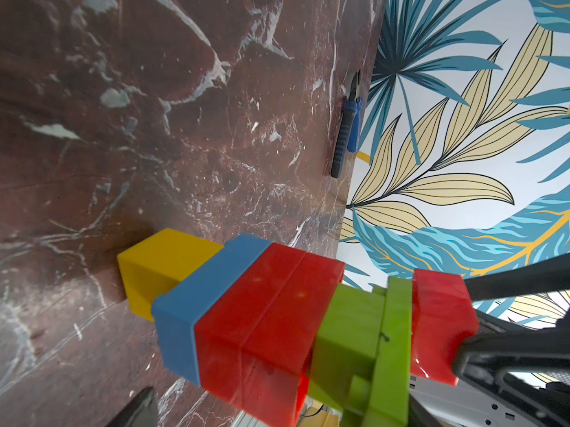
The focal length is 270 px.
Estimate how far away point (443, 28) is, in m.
0.565
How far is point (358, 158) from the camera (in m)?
0.698
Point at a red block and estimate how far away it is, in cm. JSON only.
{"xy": [443, 312], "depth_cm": 10.4}
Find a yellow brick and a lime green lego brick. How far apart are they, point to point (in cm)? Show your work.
Yellow brick: at (169, 255), depth: about 13.0 cm
Lime green lego brick: at (348, 335), depth: about 9.1 cm
Difference in the image plane: about 7.7 cm
Depth difference = 13.0 - 9.1 = 3.9 cm
Total distance = sqrt(difference in the image plane^2 + depth difference^2) = sqrt(7.7^2 + 3.9^2) = 8.6 cm
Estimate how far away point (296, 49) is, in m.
0.251
